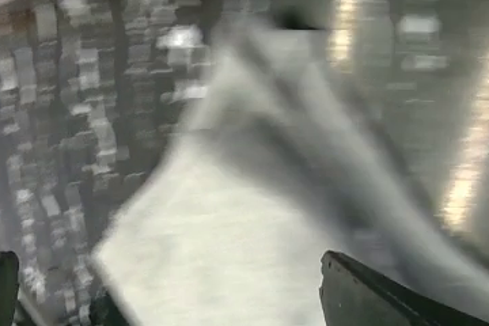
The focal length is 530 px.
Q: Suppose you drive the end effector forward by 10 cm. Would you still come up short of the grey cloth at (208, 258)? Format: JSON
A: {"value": false}
